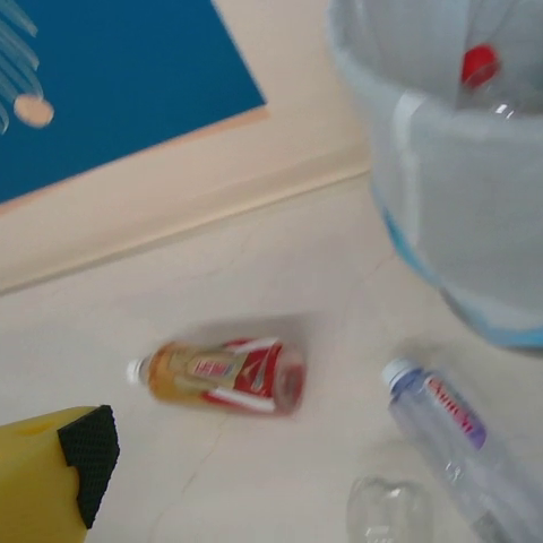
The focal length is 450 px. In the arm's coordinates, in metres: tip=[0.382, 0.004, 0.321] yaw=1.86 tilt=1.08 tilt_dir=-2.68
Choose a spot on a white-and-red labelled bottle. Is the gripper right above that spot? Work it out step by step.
White-and-red labelled bottle: pixel (249, 376)
Going straight down, the gripper lands at: (455, 527)
Gap right in the picture: about -0.154 m
Gap up in the picture: about 0.115 m
Picture right, in the arm's axes = (cos(yaw), sin(yaw)) = (cos(1.86), sin(1.86)) = (-0.285, 0.958)
Picture up, in the arm's axes = (-sin(yaw), cos(yaw)) = (-0.958, -0.285)
Move = gap right * picture right + gap up * picture up = -0.154 * (-0.285, 0.958) + 0.115 * (-0.958, -0.285) = (-0.066, -0.180) m
Target = tip + move = (0.382, 0.004) + (-0.066, -0.180) = (0.316, -0.176) m
Distance to move = sqrt((-0.066)^2 + (-0.180)^2) = 0.192 m
Lined up (within 0.02 m)? 0.192 >= 0.02, so no
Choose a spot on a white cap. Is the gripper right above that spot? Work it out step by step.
White cap: pixel (397, 368)
Going straight down, the gripper lands at: (455, 527)
Gap right in the picture: about -0.027 m
Gap up in the picture: about 0.115 m
Picture right, in the arm's axes = (cos(yaw), sin(yaw)) = (cos(1.86), sin(1.86)) = (-0.285, 0.958)
Picture up, in the arm's axes = (-sin(yaw), cos(yaw)) = (-0.958, -0.285)
Move = gap right * picture right + gap up * picture up = -0.027 * (-0.285, 0.958) + 0.115 * (-0.958, -0.285) = (-0.102, -0.059) m
Target = tip + move = (0.382, 0.004) + (-0.102, -0.059) = (0.280, -0.055) m
Distance to move = sqrt((-0.102)^2 + (-0.059)^2) = 0.118 m
Lined up (within 0.02 m)? 0.118 >= 0.02, so no
